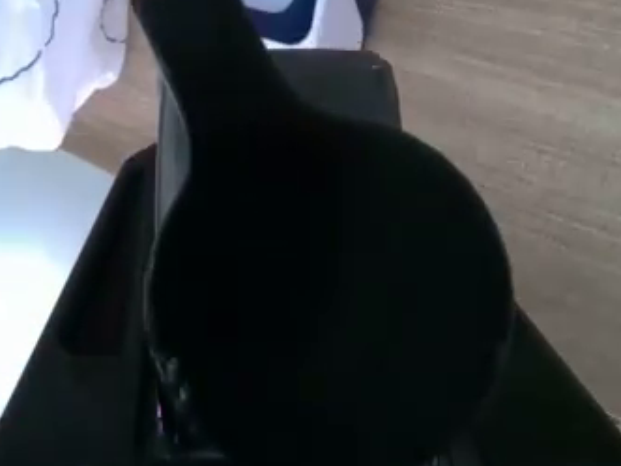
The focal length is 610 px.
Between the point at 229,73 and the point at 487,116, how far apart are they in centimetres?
25.2

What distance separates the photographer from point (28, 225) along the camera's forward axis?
160.5cm

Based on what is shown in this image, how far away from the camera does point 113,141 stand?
0.396 metres

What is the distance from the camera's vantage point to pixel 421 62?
0.991ft

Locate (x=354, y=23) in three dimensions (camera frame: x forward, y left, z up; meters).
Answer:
(0.298, -0.021, 0.101)

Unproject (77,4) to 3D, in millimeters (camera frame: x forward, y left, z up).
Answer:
(307, 124, 123)

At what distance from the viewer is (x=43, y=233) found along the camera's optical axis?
1.583 m

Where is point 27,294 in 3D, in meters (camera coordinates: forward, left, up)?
(1.666, 0.814, -0.182)

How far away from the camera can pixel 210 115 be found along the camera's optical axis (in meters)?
0.061

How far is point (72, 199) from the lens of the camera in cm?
152.1

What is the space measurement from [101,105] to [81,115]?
20mm

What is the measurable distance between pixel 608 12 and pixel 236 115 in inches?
9.97

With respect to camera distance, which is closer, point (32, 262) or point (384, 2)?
point (384, 2)

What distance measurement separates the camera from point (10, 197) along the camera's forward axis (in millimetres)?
1617

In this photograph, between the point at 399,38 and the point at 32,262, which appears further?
the point at 32,262

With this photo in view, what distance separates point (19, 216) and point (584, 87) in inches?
64.07

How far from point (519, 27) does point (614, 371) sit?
161mm

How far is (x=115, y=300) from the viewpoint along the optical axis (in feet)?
0.282

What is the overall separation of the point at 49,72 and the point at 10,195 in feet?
4.878

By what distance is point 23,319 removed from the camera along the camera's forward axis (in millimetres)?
1696

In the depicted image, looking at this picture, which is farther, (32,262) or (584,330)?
(32,262)
